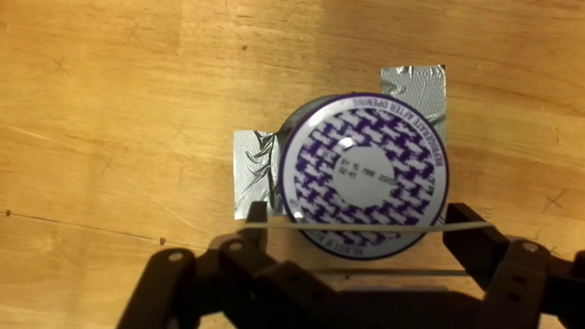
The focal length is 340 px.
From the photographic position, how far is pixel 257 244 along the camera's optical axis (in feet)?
0.409

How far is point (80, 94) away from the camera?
0.271 metres

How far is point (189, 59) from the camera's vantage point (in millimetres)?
265

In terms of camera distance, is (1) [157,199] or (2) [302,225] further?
(1) [157,199]

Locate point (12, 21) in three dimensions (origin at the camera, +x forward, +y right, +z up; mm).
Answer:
(271, -228, 117)

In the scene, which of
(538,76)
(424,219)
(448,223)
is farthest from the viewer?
(538,76)

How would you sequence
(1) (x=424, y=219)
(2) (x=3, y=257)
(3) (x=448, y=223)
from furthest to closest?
(2) (x=3, y=257) > (3) (x=448, y=223) > (1) (x=424, y=219)

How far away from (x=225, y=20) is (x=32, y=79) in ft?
0.542

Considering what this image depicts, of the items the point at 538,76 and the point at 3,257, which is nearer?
the point at 538,76

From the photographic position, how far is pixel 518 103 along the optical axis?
254 mm

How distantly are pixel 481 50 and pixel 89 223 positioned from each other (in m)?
0.339

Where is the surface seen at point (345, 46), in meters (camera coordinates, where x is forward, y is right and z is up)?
(0.259, 0.039, 0.092)

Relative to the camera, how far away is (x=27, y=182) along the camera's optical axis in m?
0.278

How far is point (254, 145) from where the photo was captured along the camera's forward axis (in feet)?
0.872

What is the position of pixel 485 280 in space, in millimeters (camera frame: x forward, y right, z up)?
(130, 74, -44)

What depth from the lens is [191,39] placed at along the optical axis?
0.866 feet

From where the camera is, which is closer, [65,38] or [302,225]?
[302,225]

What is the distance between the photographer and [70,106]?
0.272m

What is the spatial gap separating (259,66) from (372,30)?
0.091m

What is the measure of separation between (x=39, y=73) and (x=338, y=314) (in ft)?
1.024

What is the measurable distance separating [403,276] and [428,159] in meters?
0.171

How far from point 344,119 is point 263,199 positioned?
0.150 metres

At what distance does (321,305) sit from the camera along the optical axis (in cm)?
8.1
